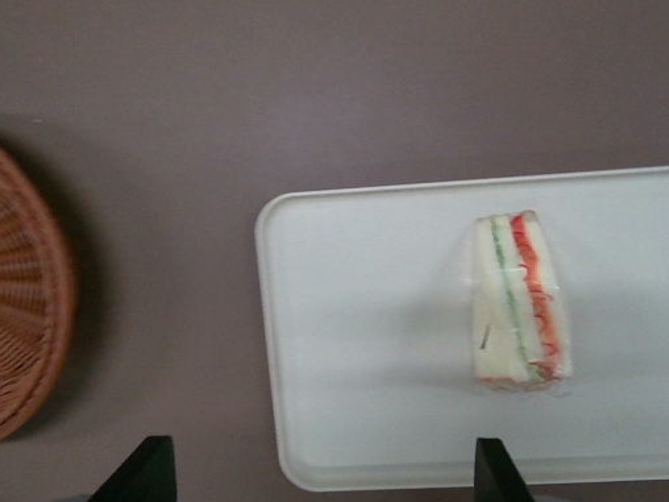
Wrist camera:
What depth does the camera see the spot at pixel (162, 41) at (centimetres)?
44.1 cm
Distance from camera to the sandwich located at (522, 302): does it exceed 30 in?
nope
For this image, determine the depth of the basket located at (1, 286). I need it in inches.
18.2 in
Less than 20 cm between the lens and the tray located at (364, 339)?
nope
